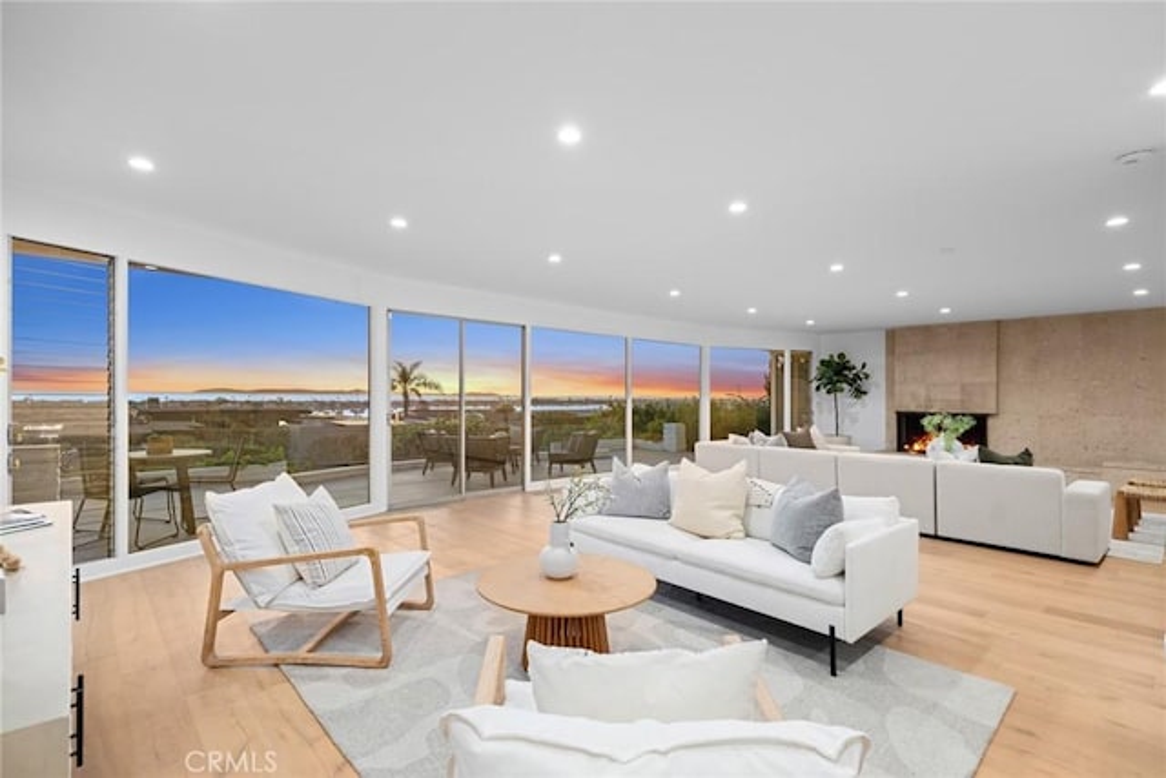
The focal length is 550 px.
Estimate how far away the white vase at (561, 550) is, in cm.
278.7
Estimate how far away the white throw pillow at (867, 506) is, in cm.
311.1
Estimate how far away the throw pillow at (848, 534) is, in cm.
271.1
